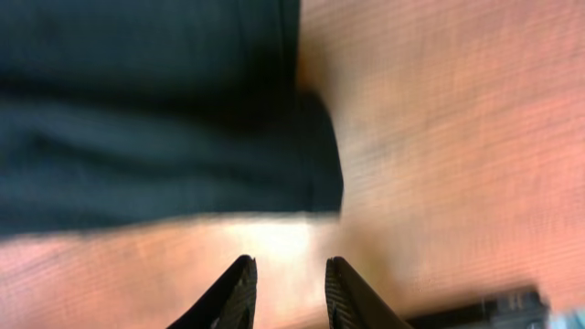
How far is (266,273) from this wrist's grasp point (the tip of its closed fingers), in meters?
0.161

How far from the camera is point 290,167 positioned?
0.605ft

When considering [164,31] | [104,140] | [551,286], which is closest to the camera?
[164,31]

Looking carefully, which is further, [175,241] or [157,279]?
[157,279]

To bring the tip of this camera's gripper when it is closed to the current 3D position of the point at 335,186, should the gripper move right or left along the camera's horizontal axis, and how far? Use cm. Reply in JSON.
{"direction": "right", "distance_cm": 3.1}

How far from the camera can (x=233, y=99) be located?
168 mm

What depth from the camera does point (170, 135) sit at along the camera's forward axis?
17.3 centimetres

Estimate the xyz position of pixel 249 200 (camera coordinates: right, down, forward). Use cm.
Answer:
(-2.7, 2.5, 19.8)

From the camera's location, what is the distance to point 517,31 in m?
0.157

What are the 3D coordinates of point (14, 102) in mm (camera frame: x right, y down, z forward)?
(-153, -34, 163)

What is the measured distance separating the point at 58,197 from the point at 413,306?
0.300 m

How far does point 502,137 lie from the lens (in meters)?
0.189

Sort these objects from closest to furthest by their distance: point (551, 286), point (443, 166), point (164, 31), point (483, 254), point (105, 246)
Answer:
point (164, 31) → point (443, 166) → point (105, 246) → point (483, 254) → point (551, 286)

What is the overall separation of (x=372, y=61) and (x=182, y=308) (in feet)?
0.835

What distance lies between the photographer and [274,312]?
0.270 metres

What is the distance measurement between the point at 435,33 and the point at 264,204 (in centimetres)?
14.2

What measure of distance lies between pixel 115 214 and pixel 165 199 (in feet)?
0.127

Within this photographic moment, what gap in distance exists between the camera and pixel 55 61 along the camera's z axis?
0.156m

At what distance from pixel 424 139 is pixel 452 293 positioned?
167mm

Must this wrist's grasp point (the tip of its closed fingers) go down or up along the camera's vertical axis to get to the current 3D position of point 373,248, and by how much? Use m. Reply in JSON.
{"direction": "down", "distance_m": 0.032}

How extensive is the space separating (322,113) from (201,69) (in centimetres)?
7.2

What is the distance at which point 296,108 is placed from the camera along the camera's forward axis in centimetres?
16.9

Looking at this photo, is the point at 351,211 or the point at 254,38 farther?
the point at 351,211

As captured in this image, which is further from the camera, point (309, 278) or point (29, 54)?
point (309, 278)

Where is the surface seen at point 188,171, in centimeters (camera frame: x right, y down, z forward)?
(-6.3, 0.5, 18.5)

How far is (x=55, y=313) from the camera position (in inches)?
10.28

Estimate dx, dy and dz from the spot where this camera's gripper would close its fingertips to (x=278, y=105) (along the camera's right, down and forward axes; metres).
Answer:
(-0.006, -0.067, 0.073)
